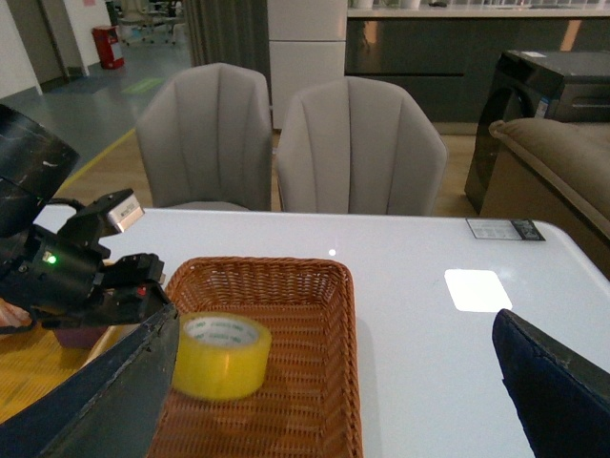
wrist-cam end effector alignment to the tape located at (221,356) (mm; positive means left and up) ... +83, -194
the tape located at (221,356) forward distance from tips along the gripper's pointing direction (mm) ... 161
